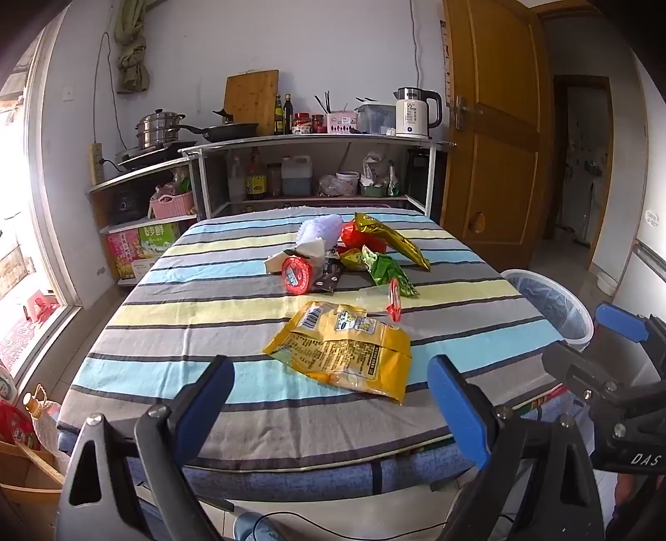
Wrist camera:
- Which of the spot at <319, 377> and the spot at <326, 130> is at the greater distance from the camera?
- The spot at <326, 130>
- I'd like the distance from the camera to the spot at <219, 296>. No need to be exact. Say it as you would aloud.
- Thirty-one centimetres
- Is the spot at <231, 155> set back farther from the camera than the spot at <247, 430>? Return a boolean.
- True
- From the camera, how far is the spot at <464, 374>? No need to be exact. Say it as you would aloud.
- Twenty centimetres
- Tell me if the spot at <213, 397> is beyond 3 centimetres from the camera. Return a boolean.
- True
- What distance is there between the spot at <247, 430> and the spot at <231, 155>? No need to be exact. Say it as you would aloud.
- One hundred thirty-eight centimetres
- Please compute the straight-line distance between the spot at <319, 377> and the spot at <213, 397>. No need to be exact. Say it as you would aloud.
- Twelve centimetres
